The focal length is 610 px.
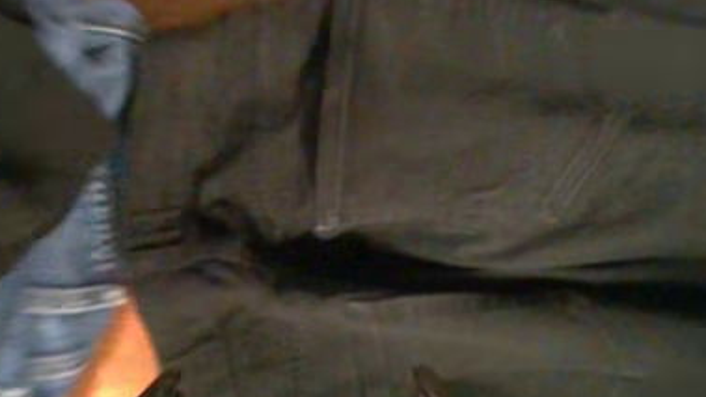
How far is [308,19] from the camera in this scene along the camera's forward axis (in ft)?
1.218

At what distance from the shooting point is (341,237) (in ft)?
1.214

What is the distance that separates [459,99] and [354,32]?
76 mm

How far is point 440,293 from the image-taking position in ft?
1.188

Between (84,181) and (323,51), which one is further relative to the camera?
(323,51)

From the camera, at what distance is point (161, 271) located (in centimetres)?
35.8

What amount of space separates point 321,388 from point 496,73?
0.715 ft

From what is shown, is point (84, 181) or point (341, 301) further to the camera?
point (341, 301)

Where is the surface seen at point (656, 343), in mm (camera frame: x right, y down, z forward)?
(173, 83, 361)

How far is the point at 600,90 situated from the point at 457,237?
0.126 meters

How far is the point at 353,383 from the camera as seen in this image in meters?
0.363

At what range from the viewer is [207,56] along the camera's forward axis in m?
0.366

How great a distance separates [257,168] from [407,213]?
9.4cm

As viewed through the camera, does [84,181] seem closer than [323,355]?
Yes

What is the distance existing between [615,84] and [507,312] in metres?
0.154

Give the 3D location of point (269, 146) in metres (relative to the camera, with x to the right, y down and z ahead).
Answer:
(-0.052, -0.032, 0.367)

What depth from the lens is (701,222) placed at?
37.1 centimetres

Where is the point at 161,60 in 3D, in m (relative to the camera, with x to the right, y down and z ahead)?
(-0.117, -0.084, 0.359)

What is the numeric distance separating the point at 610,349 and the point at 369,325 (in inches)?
5.44

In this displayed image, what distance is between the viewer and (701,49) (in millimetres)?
385

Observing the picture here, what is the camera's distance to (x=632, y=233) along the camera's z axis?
14.63 inches
